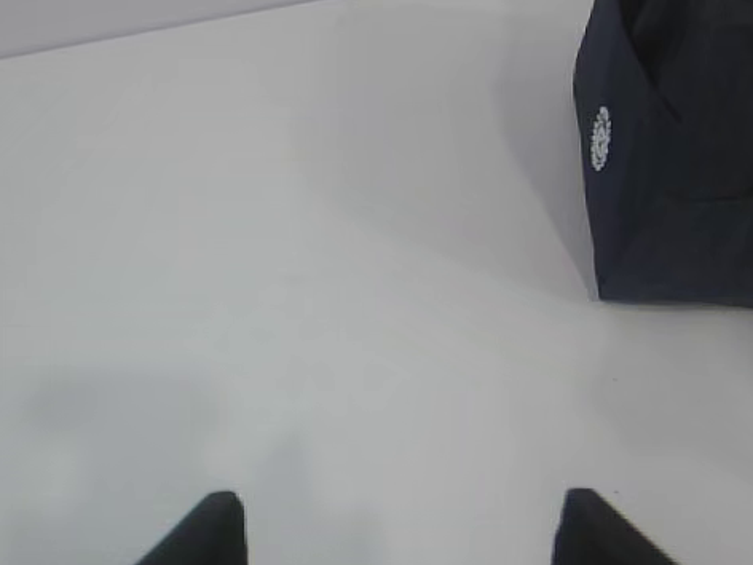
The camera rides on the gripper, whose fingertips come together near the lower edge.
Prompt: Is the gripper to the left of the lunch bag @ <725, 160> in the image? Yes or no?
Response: Yes.

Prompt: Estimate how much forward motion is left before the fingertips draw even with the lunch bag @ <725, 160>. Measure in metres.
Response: About 0.267 m along the axis.

